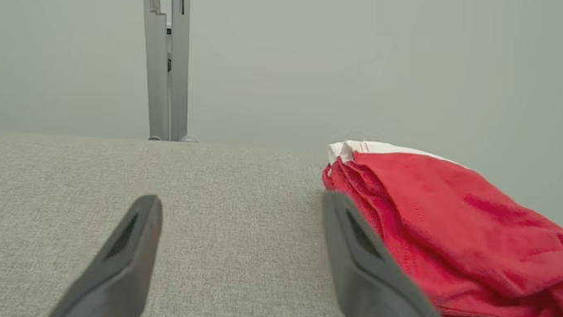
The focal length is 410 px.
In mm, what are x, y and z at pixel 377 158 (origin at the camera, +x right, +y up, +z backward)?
(68, -1, -303)

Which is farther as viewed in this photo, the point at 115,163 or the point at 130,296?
the point at 115,163

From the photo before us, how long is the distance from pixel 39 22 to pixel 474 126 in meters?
0.81

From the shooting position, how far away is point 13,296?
23.0cm

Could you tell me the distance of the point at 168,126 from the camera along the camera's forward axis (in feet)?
2.54

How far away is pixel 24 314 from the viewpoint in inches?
8.73

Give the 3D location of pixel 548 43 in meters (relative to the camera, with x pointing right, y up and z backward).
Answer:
(0.449, 0.193, -0.747)

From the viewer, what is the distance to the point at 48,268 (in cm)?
25.4

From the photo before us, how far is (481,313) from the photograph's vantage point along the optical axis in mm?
236

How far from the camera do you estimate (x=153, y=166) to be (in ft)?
1.33

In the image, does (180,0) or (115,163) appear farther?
(180,0)

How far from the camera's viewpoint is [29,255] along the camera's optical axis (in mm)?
261

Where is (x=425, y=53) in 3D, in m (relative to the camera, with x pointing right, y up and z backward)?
(0.246, 0.180, -0.745)

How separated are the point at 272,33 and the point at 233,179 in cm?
39.3

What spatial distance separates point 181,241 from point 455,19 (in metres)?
0.63

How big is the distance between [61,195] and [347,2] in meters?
0.56

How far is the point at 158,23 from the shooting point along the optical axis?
0.69m

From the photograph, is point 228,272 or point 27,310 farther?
point 228,272

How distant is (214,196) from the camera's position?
36.6cm

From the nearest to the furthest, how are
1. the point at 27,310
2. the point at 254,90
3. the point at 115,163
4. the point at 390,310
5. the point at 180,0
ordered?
1. the point at 390,310
2. the point at 27,310
3. the point at 115,163
4. the point at 180,0
5. the point at 254,90

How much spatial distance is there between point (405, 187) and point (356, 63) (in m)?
0.51

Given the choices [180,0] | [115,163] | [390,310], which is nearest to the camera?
[390,310]

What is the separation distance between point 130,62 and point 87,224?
48.1 centimetres
